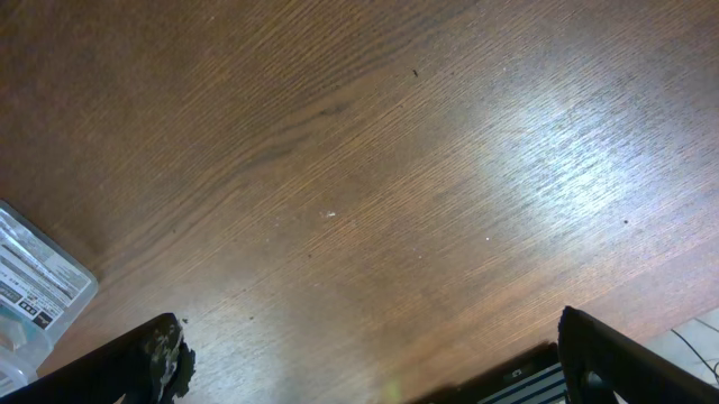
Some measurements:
- What's the distance from the claw tips to the container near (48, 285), in cm? Digits only.
= 29
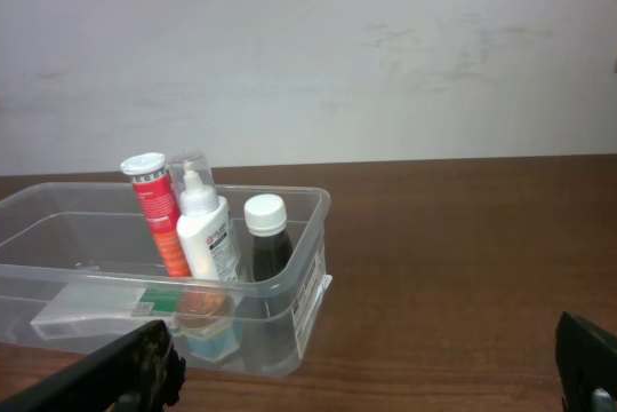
- What's the distance from the claw tips to the container near (69, 235), in cm? Digits only.
= 43
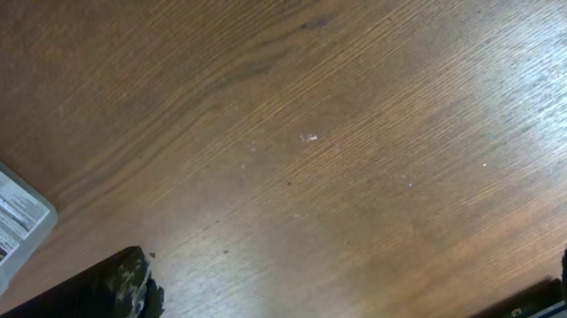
- What's the distance from the claw tips to the container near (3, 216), in cm? Digits only.
= 29
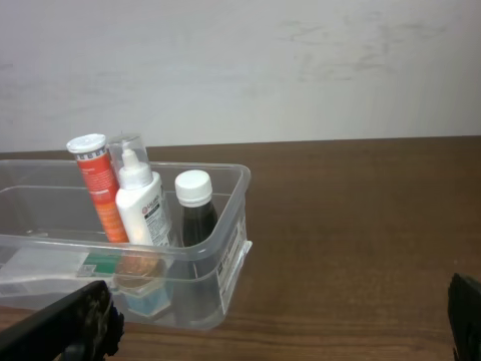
- What's the distance from the claw tips to the container near (23, 219), in cm? Digits only.
= 44
